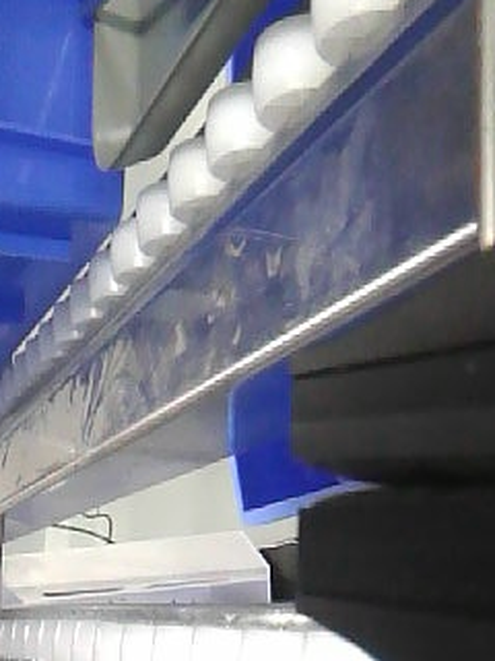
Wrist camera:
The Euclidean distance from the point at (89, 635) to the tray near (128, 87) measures 22 centimeters.
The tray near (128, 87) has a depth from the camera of 40 centimeters.
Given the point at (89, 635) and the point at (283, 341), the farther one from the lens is the point at (89, 635).
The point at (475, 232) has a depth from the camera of 19 centimeters.
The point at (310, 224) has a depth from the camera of 23 centimeters.
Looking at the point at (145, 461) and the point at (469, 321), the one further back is the point at (145, 461).
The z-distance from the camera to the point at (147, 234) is 39 centimeters.
